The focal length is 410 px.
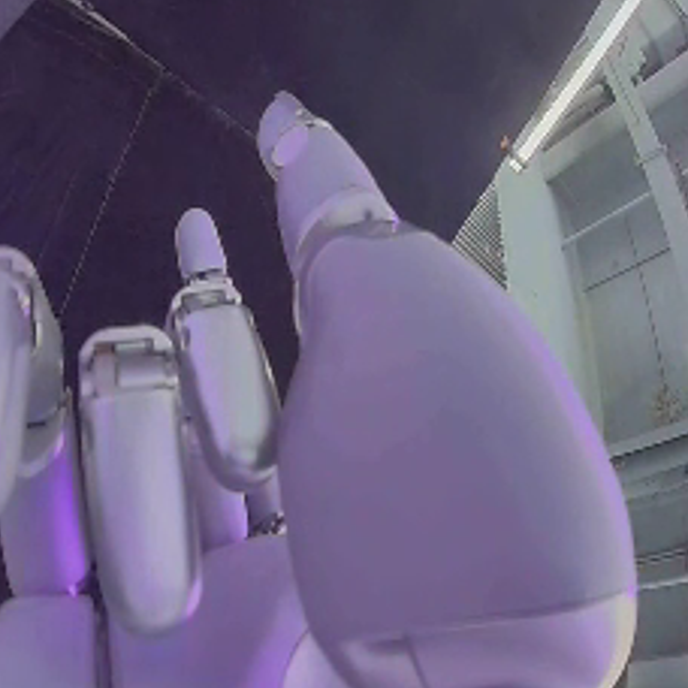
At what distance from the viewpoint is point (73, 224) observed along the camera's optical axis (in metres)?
0.65

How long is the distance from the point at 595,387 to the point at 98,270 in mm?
2887

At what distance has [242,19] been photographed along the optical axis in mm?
779

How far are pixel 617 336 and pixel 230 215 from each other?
272.8 centimetres

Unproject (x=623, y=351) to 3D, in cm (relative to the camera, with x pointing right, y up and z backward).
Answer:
(193.3, -8.5, -246.5)

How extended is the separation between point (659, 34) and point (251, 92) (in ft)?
10.92

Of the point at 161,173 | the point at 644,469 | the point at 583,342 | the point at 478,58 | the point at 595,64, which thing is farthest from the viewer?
the point at 583,342

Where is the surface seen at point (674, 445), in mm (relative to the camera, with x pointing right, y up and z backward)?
(1495, -404, -1500)

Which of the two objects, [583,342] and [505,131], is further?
[583,342]

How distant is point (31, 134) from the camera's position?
57.5 centimetres

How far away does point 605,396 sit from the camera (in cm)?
249.8

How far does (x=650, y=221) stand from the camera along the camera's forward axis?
2394 millimetres

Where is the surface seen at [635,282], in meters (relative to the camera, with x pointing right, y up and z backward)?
(2.067, 0.298, -2.463)

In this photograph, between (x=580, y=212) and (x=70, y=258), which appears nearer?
(x=70, y=258)

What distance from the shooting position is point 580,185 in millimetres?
2707

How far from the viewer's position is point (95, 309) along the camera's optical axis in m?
0.68

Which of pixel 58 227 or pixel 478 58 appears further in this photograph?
pixel 478 58

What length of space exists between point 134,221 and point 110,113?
194 mm

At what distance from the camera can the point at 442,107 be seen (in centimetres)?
102.4

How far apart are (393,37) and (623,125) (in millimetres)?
2583

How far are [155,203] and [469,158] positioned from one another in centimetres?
88.6

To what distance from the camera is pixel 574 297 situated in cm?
259.7

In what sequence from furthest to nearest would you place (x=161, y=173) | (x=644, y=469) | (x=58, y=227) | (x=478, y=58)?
(x=644, y=469) → (x=478, y=58) → (x=161, y=173) → (x=58, y=227)
